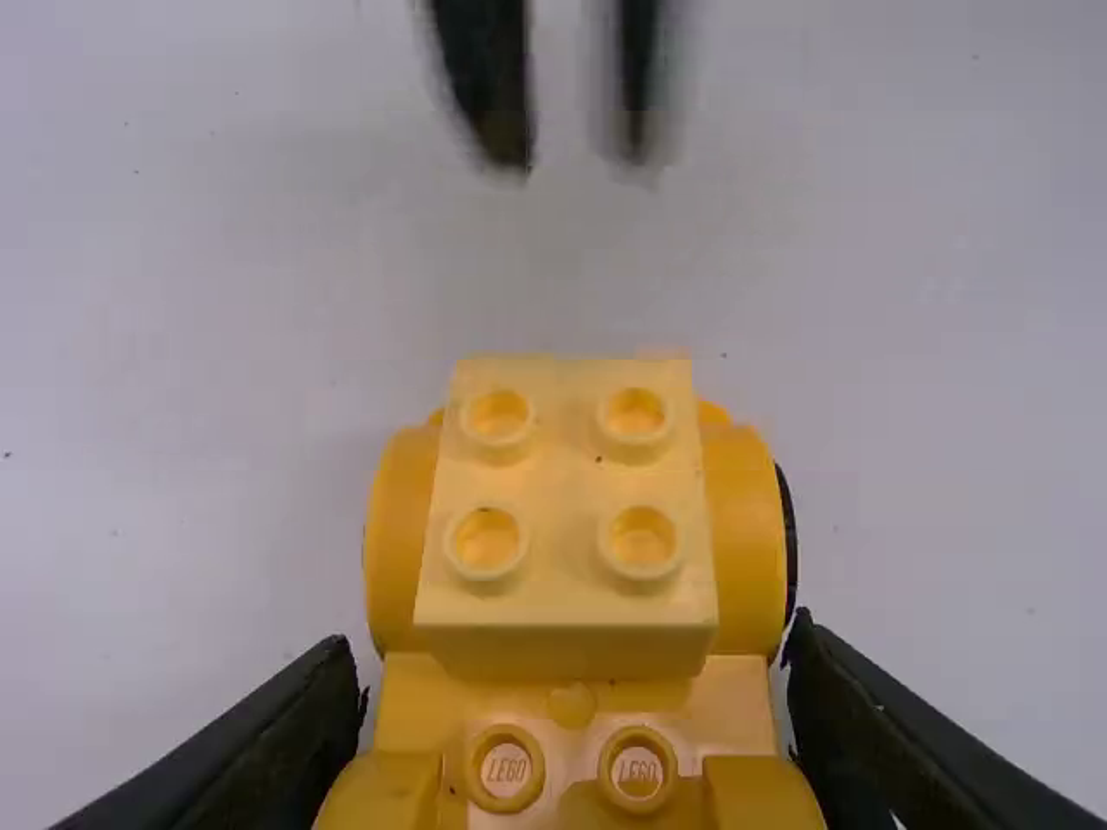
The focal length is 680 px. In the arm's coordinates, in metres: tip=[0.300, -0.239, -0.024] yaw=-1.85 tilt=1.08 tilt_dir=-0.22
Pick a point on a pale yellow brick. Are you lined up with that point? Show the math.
Pale yellow brick: at (568, 467)
Spot straight below the gripper: (571, 666)
Gap right in the image ≈ 0.003 m
Gap up in the image ≈ 0.015 m
Image right, in the arm's axes = (cos(yaw), sin(yaw)) = (cos(-1.85), sin(-1.85)) = (-0.276, -0.961)
Image up, in the arm's axes = (-sin(yaw), cos(yaw)) = (0.961, -0.276)
Move = gap right · image right + gap up · image up = 0.003 · (-0.276, -0.961) + 0.015 · (0.961, -0.276) = (0.014, -0.007) m
New position = tip + move = (0.300, -0.239) + (0.014, -0.007) = (0.314, -0.246) m
Length of the move = √(0.014² + (-0.007)²) = 0.016 m
Lined up (within 0.02 m)? 0.016 < 0.02, so yes
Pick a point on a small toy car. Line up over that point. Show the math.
Small toy car: at (407, 701)
Spot straight below the gripper: (571, 666)
Gap right in the image ≈ -0.019 m
Gap up in the image ≈ -0.006 m
Image right, in the arm's axes = (cos(yaw), sin(yaw)) = (cos(-1.85), sin(-1.85)) = (-0.276, -0.961)
Image up, in the arm's axes = (-sin(yaw), cos(yaw)) = (0.961, -0.276)
Move = gap right · image right + gap up · image up = -0.019 · (-0.276, -0.961) + (-0.006) · (0.961, -0.276) = (-0.001, 0.020) m
New position = tip + move = (0.300, -0.239) + (-0.001, 0.020) = (0.299, -0.219) m
Length of the move = √((-0.001)² + 0.020²) = 0.02002 m
Lined up before moving (within 0.02 m)? 0.02002 ≥ 0.02, so no
